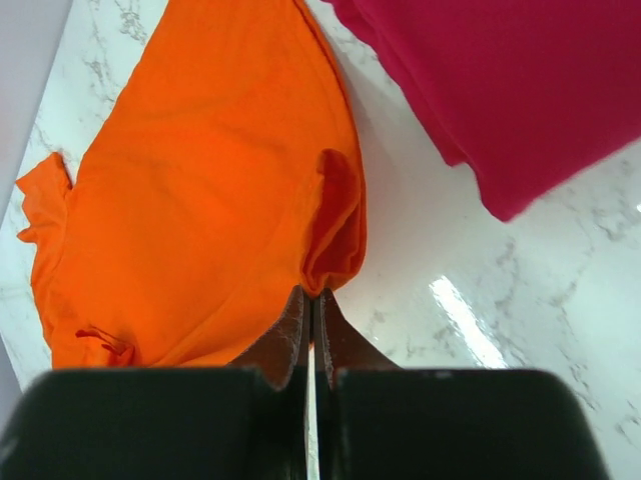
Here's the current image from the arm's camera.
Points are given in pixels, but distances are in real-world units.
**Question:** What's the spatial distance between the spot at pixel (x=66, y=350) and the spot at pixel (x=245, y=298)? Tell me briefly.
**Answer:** Looks like 36.9 cm.

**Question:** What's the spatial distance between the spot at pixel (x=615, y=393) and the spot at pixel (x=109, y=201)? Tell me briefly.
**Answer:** Looks like 45.6 cm.

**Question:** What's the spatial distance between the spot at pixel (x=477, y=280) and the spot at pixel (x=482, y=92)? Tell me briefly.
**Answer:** Looks like 10.1 cm.

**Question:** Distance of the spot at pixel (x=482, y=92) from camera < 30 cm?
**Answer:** Yes

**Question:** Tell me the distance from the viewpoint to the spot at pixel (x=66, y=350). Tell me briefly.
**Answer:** The depth is 51.9 cm.

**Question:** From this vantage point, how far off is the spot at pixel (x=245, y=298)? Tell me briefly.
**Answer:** It's roughly 30.3 cm from the lens.

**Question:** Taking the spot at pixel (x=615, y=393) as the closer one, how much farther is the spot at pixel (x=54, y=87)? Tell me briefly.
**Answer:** It's 29.8 cm deeper.

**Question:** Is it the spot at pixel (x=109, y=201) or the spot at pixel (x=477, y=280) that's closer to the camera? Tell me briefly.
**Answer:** The spot at pixel (x=477, y=280) is closer to the camera.

